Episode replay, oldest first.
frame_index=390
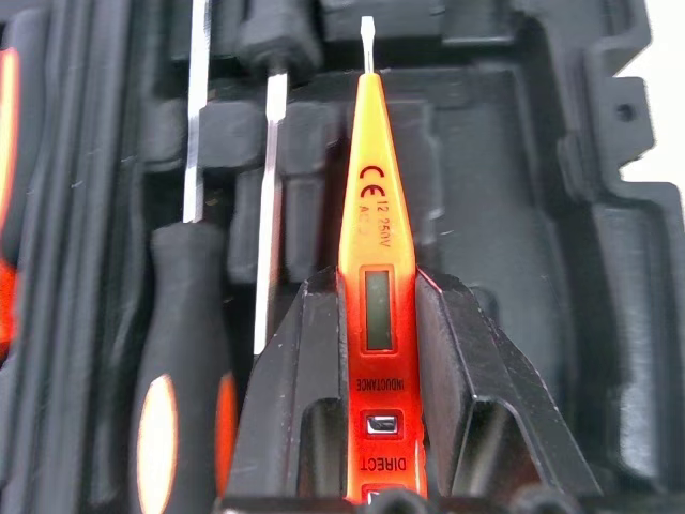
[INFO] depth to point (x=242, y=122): 4.3 inches
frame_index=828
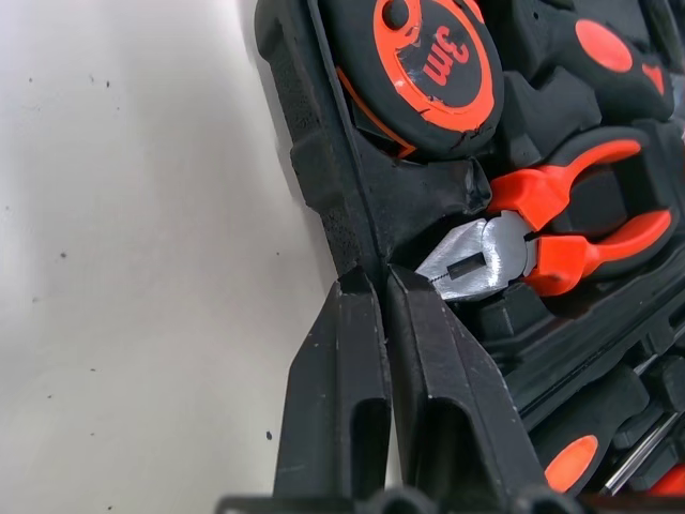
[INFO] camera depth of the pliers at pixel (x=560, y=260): 5.2 inches
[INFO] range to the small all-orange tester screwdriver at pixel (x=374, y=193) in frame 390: 3.6 inches
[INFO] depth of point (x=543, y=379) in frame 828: 4.9 inches
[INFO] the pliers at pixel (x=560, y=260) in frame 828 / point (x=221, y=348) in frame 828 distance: 4.2 inches
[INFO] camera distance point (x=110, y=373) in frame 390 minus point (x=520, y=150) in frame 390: -0.9 inches
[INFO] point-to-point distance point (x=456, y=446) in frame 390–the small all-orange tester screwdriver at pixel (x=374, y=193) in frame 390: 2.1 inches
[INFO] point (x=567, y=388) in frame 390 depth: 4.4 inches
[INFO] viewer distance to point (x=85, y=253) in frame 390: 4.0 inches
